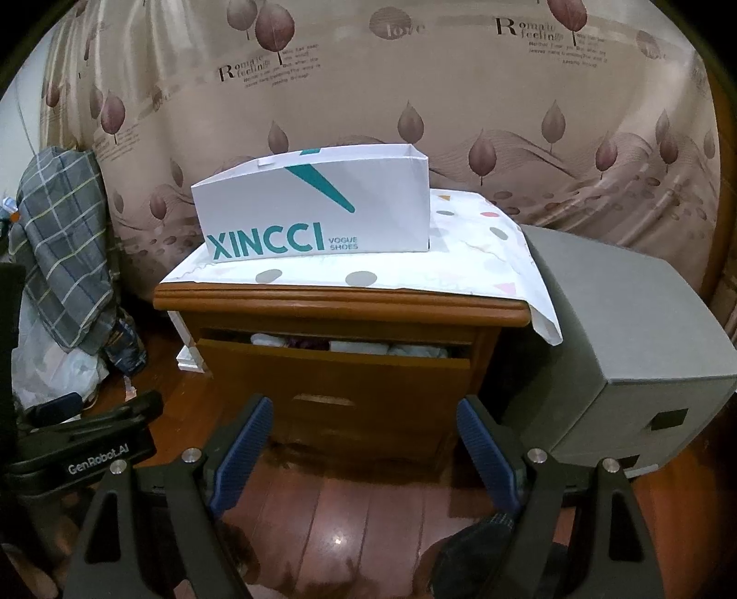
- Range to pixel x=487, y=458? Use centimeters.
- 7.9 cm, roughly.
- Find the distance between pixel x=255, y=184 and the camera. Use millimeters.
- It's roughly 281 mm from the lens.
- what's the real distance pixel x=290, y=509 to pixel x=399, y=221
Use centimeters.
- It comes to 60.9 cm.
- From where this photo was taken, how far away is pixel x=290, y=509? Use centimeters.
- 51.1 cm, roughly.
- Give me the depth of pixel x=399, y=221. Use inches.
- It's roughly 12.0 in from the lens.
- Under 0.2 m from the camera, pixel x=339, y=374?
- no
